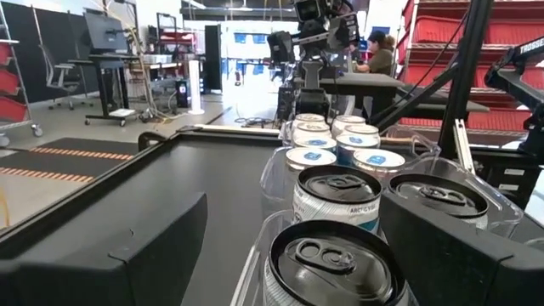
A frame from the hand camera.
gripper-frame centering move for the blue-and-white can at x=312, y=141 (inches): 1.4 right and 1.6 down
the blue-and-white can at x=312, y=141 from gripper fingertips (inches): 8.9
